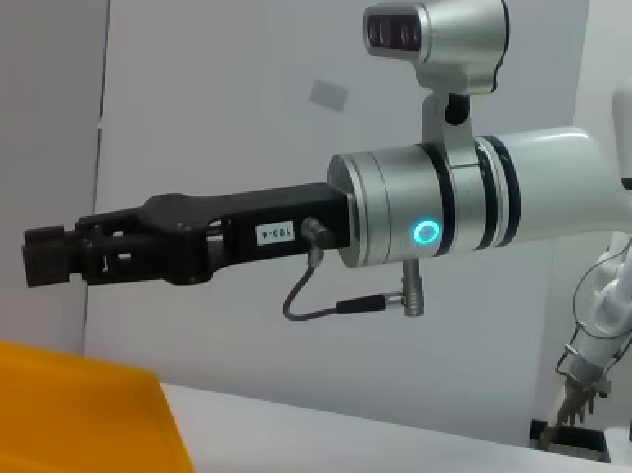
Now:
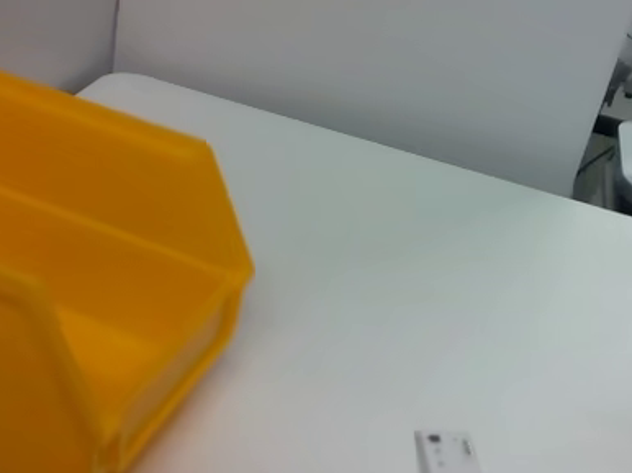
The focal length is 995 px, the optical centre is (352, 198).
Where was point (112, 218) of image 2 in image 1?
[67, 460]
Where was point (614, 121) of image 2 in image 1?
[601, 431]
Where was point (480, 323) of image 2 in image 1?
out of view
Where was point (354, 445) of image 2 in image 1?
out of view
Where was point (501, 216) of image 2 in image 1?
[459, 465]
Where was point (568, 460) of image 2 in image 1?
out of view
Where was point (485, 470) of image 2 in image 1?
out of view
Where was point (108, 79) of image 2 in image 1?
hidden
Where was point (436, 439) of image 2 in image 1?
out of view
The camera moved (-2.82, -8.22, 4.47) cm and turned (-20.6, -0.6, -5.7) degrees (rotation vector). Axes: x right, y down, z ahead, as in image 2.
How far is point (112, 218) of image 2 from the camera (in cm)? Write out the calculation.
Same point in image 1: (67, 460)
Lens distortion: small
With the camera's turn undone = (67, 460) rotated by (20.6, 0.6, 5.7) degrees = (78, 68)
Disparity in y = 68 - 218 = -150 px
Pixels from centre = 68 - 198 = -130 px
Depth = (focal length * move down - pixels from centre * move ahead) / disparity = (995 * (-8.22) - (-130) * 4.47) / (-150) = (-8178.9 - (-581.1)) / (-150) = -7597.8 / (-150) = 50.7 cm
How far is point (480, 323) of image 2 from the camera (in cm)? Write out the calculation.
Same point in image 1: out of view, so can't triangulate
Depth by eye ≈ 60.9 cm
